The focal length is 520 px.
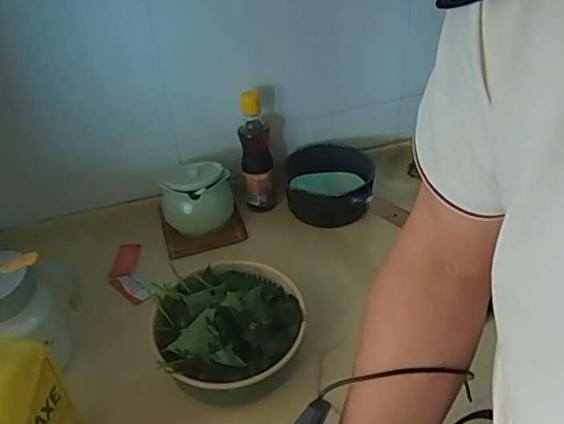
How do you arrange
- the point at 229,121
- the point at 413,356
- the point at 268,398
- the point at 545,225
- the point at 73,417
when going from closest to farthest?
the point at 545,225 < the point at 413,356 < the point at 73,417 < the point at 268,398 < the point at 229,121

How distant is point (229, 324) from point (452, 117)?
1.331 feet

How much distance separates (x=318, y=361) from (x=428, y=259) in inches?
13.13

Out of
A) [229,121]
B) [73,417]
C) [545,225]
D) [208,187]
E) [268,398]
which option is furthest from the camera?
[229,121]

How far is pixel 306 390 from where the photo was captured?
0.686 meters

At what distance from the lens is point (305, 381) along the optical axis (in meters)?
0.697

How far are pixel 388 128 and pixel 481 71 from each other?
732 mm

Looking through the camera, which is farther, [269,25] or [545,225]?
[269,25]

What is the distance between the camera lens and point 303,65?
978mm

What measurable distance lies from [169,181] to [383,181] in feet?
1.418

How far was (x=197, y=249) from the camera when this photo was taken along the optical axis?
88.1 centimetres

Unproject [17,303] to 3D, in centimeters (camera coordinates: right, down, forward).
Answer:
(-33.1, 11.5, 65.0)

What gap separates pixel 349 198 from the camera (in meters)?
0.859

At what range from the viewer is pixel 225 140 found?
43.73 inches

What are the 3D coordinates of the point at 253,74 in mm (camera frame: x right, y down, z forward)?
(-59, -283, 1064)

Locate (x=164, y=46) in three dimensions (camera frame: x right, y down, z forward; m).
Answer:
(-0.177, -0.248, 0.777)

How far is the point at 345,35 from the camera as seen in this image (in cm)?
103.5

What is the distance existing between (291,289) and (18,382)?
0.352 meters

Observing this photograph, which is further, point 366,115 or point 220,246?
point 366,115

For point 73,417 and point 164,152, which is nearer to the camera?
point 73,417

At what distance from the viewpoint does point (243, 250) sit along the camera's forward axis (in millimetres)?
913

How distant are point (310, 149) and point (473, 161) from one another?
0.658 metres

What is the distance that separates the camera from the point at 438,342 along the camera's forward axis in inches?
17.12
